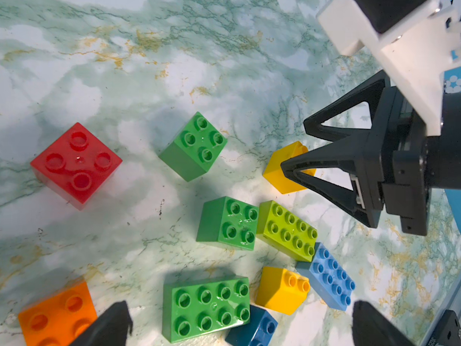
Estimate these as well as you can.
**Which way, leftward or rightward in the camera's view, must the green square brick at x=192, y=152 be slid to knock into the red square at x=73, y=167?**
leftward

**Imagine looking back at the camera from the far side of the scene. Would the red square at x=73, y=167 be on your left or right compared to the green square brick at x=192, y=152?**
right

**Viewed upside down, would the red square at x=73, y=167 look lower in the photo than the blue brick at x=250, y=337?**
yes

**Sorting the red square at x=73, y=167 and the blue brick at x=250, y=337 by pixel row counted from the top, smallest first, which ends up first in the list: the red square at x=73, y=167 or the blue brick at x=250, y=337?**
the red square

